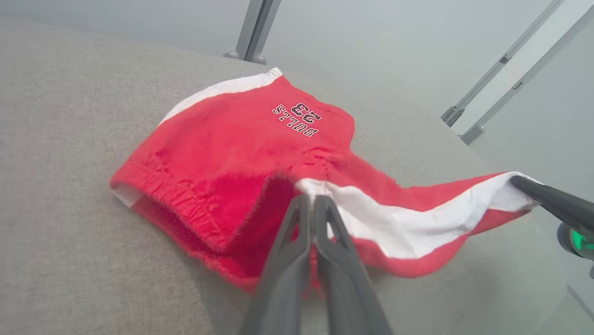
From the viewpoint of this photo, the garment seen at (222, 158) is 0.242 m away.
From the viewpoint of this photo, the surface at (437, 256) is 0.191 m away.
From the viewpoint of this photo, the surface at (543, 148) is 0.971 m away.
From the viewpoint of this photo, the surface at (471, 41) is 1.012 m away.
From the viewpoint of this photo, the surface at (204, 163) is 0.233 m away.
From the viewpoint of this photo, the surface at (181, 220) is 0.190 m away.
